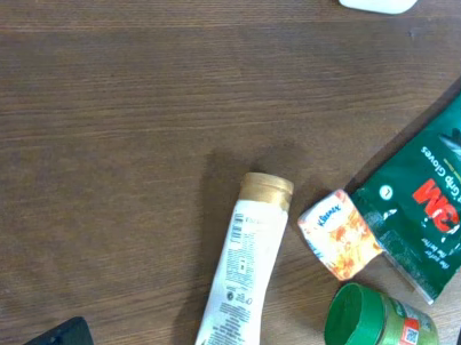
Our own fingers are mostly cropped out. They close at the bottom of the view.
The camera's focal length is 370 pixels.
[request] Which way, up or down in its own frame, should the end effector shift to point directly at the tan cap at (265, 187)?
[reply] Down
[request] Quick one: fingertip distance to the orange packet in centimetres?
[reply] 26 centimeters
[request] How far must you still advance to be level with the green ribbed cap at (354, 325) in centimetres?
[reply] 17 centimeters
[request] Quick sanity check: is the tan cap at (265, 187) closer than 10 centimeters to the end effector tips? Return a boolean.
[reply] False
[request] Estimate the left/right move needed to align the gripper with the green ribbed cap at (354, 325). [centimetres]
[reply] Right by 7 centimeters
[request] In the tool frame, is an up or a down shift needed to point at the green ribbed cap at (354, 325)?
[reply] Down
